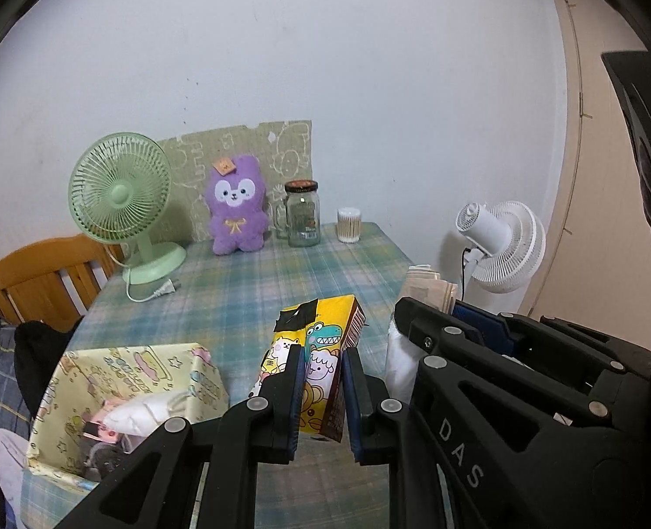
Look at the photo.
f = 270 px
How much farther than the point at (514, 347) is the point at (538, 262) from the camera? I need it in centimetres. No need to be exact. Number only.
47

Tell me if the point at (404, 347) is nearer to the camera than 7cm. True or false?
False.

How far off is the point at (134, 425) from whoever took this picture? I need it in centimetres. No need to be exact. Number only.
16

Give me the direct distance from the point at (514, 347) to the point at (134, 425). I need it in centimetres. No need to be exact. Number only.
28

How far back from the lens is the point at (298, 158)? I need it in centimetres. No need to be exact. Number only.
63

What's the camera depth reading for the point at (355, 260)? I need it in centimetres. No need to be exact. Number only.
56

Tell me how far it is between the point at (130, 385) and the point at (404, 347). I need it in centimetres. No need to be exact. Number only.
29

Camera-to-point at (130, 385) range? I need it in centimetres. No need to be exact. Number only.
22

